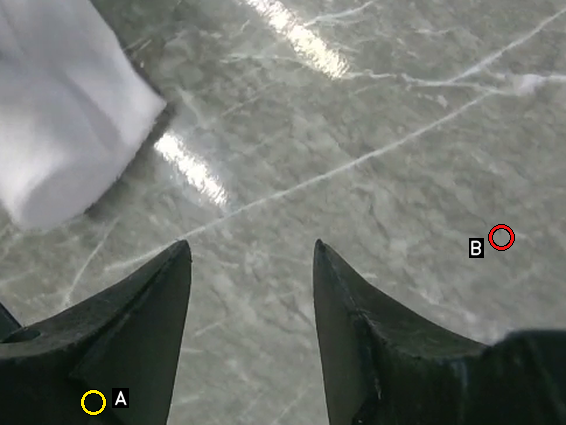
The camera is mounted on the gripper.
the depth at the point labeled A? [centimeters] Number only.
7.0
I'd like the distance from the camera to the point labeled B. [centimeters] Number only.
32.6
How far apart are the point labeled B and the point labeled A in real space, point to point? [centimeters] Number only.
31.4
